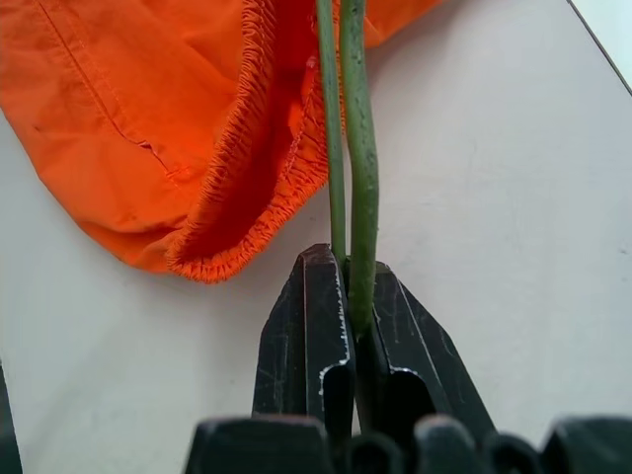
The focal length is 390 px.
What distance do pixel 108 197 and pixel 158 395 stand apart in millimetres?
84

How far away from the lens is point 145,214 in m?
0.160

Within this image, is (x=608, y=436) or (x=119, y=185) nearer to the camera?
(x=608, y=436)

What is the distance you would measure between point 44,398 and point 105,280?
0.170ft

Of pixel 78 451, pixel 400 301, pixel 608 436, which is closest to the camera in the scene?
pixel 608 436

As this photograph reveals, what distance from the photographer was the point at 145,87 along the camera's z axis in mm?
173

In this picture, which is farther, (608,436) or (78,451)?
(78,451)

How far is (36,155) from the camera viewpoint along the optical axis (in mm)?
174

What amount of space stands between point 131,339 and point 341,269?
12.6 cm

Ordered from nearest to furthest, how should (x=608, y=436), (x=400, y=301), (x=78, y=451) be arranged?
1. (x=608, y=436)
2. (x=400, y=301)
3. (x=78, y=451)

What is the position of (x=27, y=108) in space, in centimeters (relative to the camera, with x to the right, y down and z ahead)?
(-13.2, -6.0, 17.9)

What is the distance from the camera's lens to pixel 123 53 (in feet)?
0.579

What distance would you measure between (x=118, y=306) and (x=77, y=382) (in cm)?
3.4

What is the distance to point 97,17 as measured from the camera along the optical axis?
18.7 centimetres

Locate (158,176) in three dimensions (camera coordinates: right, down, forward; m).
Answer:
(-0.065, -0.025, 0.164)

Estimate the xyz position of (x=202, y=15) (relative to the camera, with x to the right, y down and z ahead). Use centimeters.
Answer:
(-5.3, -10.8, 18.8)

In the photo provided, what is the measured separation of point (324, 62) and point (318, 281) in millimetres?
51

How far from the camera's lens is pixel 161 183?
0.541 ft

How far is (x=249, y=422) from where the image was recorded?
48 mm

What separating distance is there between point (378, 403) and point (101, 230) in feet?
0.487

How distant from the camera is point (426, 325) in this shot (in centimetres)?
6.6

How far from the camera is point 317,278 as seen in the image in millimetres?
72

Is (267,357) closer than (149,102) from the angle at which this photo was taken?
Yes
